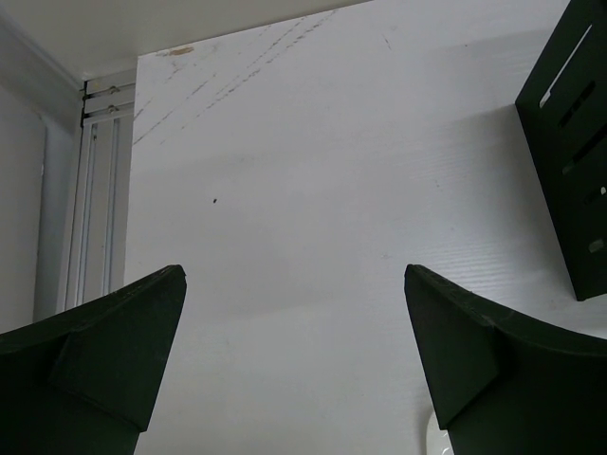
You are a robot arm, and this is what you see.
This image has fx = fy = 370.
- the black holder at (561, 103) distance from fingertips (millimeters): 255
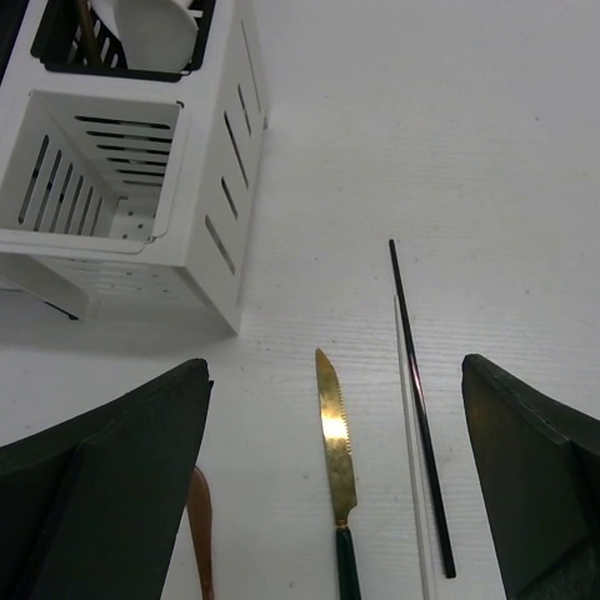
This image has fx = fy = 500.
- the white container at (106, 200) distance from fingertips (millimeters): 247
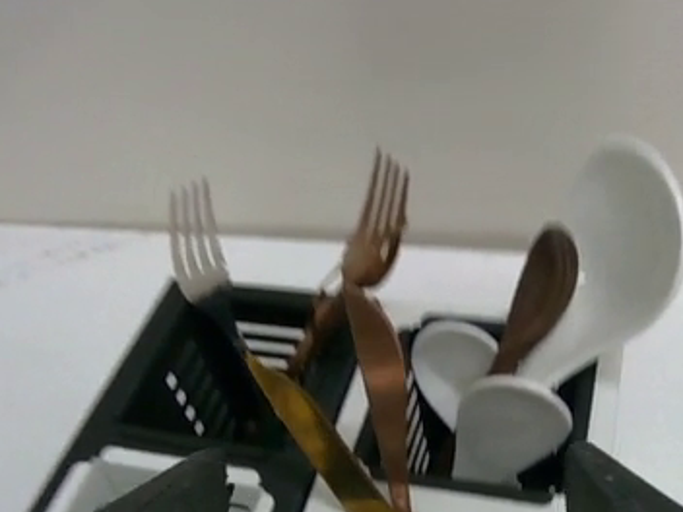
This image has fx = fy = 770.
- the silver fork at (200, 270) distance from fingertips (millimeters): 232
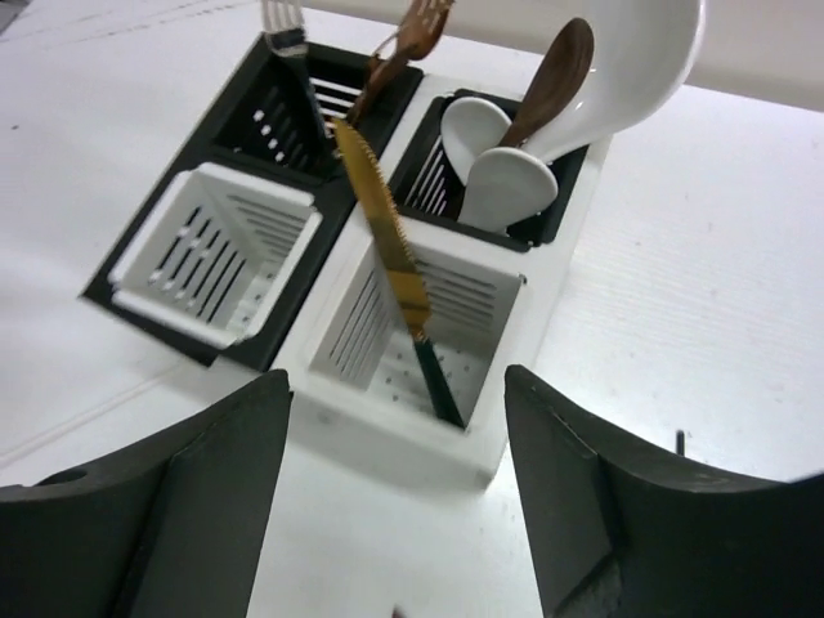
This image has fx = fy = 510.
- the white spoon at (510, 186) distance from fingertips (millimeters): 139
